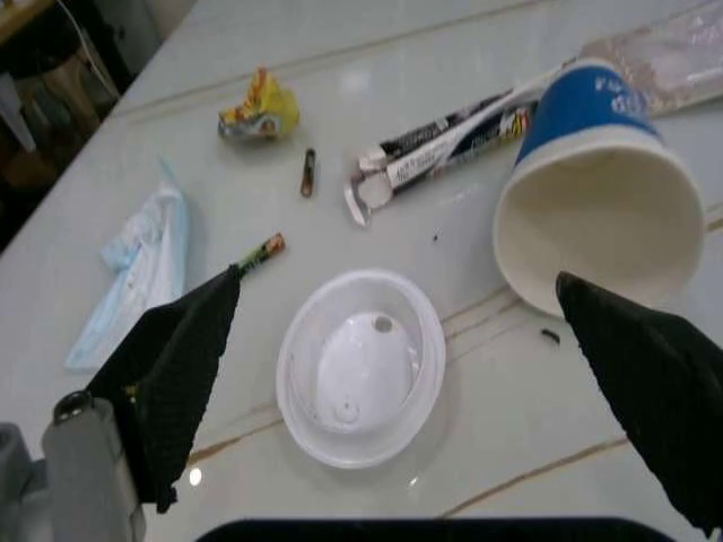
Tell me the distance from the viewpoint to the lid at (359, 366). 214 mm.
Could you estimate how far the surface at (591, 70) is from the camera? 223 mm.
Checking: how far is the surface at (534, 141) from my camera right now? 196 mm.
